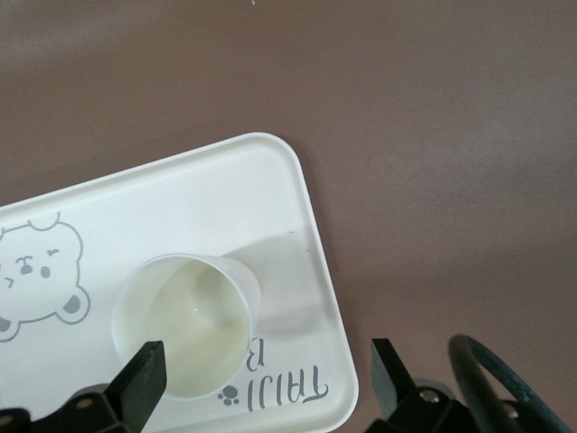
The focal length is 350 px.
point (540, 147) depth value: 247 mm.
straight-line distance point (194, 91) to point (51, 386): 261 mm.
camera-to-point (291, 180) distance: 259 mm.
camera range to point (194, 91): 270 mm.
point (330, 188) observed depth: 260 mm.
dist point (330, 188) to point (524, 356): 182 mm.
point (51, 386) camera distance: 277 mm.
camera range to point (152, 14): 274 mm.
